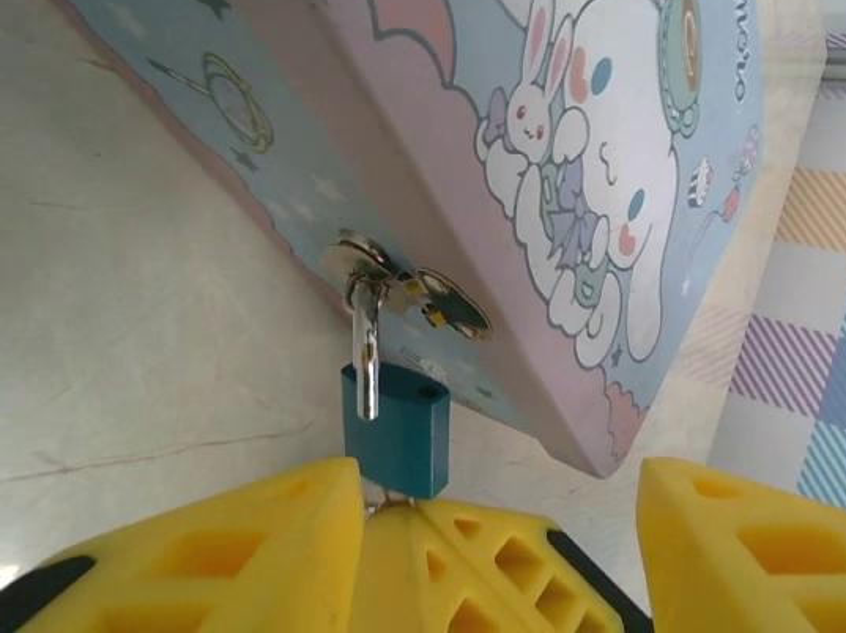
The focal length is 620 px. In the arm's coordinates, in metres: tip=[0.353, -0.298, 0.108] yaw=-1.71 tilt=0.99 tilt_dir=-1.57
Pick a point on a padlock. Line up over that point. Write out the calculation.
Padlock: pixel (396, 429)
Where the gripper would land: (181, 347)
Offset right in the image ≈ 0.015 m
Offset up in the image ≈ -0.011 m
Image right, in the arm's axes = (cos(yaw), sin(yaw)) = (cos(-1.71), sin(-1.71)) = (-0.139, -0.990)
Image up, in the arm's axes = (-sin(yaw), cos(yaw)) = (0.990, -0.139)
Move = offset right × image right + offset up × image up = 0.015 × (-0.139, -0.990) + (-0.011) × (0.990, -0.139) = (-0.013, -0.013) m
Goal = tip + move = (0.353, -0.298) + (-0.013, -0.013) = (0.340, -0.311) m
Distance to move = √((-0.013)² + (-0.013)²) = 0.018 m
Already lined up (within 0.02 m)? 0.018 < 0.02, so yes
